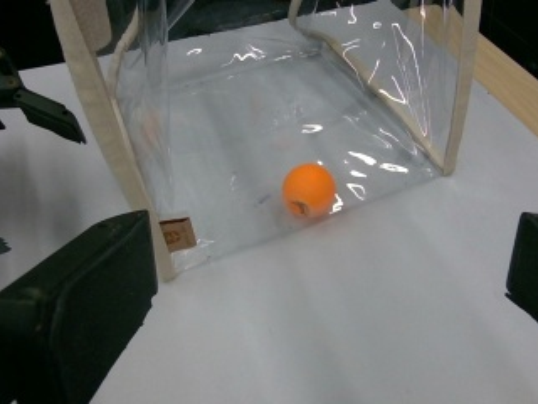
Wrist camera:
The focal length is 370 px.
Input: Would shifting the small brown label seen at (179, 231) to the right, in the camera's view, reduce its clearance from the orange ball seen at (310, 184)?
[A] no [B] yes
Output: [B]
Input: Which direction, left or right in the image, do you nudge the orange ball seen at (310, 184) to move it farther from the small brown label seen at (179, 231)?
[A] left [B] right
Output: [B]
